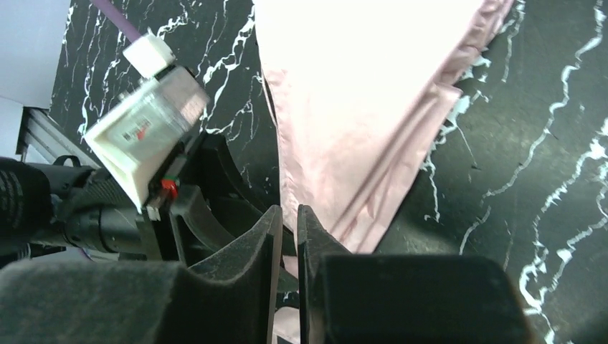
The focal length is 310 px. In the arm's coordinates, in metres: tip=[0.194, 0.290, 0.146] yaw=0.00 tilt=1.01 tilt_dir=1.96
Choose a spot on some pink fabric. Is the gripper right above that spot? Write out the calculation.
Pink fabric: at (366, 60)
Spot straight below the gripper: (353, 201)
Offset right in the image ≈ 0.022 m
Offset up in the image ≈ 0.086 m
Image right, in the arm's axes = (cos(yaw), sin(yaw)) = (cos(0.00), sin(0.00)) = (1.000, 0.000)
Image up, in the arm's axes = (-sin(yaw), cos(yaw)) = (0.000, 1.000)
Move = offset right * image right + offset up * image up = 0.022 * (1.000, 0.000) + 0.086 * (0.000, 1.000) = (0.022, 0.086) m
New position = tip + move = (0.194, 0.290) + (0.022, 0.086) = (0.216, 0.376) m
Length of the move = sqrt(0.022^2 + 0.086^2) = 0.089 m
Lined up (within 0.02 m)? 0.089 >= 0.02, so no
